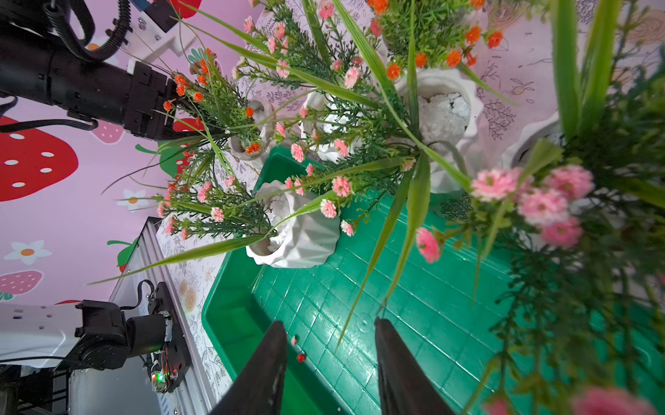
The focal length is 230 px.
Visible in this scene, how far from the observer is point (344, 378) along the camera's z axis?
9.97 inches

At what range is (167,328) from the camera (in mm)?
444

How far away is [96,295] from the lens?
661 mm

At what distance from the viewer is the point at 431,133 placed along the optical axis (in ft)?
0.629

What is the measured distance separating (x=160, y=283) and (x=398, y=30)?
2.013 feet

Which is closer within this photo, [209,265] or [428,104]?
[428,104]

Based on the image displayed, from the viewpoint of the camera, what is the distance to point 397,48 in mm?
174

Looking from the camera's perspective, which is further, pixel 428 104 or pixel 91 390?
pixel 91 390

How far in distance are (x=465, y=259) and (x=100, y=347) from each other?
50.7cm

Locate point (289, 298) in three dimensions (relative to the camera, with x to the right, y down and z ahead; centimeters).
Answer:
(-5.4, 12.1, 31.8)

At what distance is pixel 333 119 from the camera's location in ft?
0.567

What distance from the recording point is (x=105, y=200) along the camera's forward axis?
56.2 cm

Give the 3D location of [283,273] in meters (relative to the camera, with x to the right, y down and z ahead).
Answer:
(-0.064, 0.092, 0.333)

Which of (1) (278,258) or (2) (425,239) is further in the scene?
(1) (278,258)

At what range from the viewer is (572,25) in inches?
3.69

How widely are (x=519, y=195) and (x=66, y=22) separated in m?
0.309

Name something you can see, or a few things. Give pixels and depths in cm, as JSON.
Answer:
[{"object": "white ribbed pot", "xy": [301, 240], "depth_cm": 24.1}]

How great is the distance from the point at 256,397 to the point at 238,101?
0.276m
